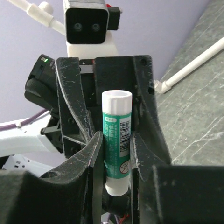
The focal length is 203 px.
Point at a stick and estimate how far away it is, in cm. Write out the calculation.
Location: (117, 140)
Endpoints: (117, 90), (117, 196)
Apparent span = 196 - 90 = 106 px
True span ≈ 7.6 cm
Distance = focal length × true span / apparent span = 203 × 7.6 / 106 = 14.6 cm
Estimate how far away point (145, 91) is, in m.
0.20
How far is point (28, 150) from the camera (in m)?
0.36
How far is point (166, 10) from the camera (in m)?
0.75
